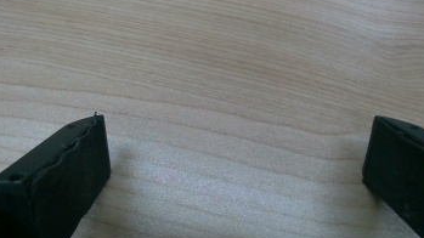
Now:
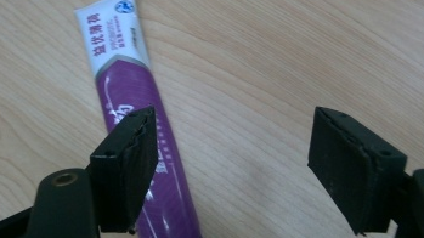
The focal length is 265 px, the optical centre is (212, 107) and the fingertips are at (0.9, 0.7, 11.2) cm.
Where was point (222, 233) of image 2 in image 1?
out of view
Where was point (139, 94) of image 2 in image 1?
out of view
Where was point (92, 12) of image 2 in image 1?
out of view
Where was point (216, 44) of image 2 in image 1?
[5, 53]
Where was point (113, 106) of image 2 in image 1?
out of view
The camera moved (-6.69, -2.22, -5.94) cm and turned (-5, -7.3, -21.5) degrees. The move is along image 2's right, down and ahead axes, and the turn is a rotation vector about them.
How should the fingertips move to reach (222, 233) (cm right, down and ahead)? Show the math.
Same point in image 1: out of view, so can't triangulate
Depth by eye ≈ 14.5 cm
Right of the camera = (x - centre x) * depth / focal length = (222 - 212) * 14.5 / 265 = 0.5 cm
Down from the camera = (y - centre y) * depth / focal length = (233 - 107) * 14.5 / 265 = 6.9 cm
From the fingertips = (right, down, depth) - fingertips = (0.5, 6.9, 14.5) - (0.9, 0.7, 11.2) = (-0.4, 6.2, 3.3) cm
Would the fingertips close on that exact spot? no
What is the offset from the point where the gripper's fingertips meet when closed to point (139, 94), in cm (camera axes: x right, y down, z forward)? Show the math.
Same point in image 1: out of view, so can't triangulate
Depth by eye ≈ 15.1 cm
Right of the camera = (x - centre x) * depth / focal length = (139 - 212) * 15.1 / 265 = -4.2 cm
Down from the camera = (y - centre y) * depth / focal length = (94 - 107) * 15.1 / 265 = -0.7 cm
From the fingertips = (right, down, depth) - fingertips = (-4.2, -0.7, 15.1) - (0.9, 0.7, 11.2) = (-5.1, -1.4, 3.9) cm
Would the fingertips close on that exact spot? no
